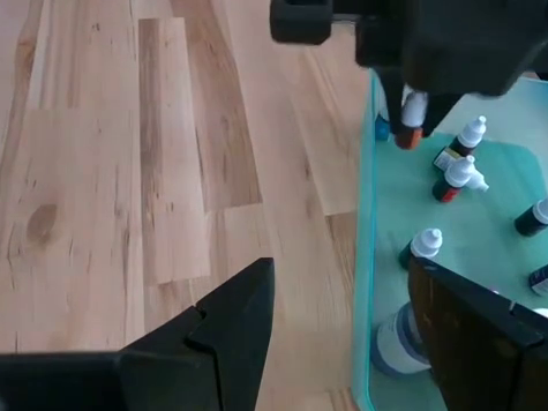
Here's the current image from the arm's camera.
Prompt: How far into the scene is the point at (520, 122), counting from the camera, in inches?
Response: Depth: 12.1 in.

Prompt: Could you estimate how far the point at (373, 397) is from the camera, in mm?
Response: Estimated at 225 mm.

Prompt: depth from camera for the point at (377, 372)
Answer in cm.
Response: 23.2 cm from the camera.

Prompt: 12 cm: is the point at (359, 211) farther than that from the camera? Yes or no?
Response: Yes.

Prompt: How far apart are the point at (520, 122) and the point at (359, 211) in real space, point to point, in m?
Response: Roughly 0.169 m.

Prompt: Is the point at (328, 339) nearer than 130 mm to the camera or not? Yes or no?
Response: No.

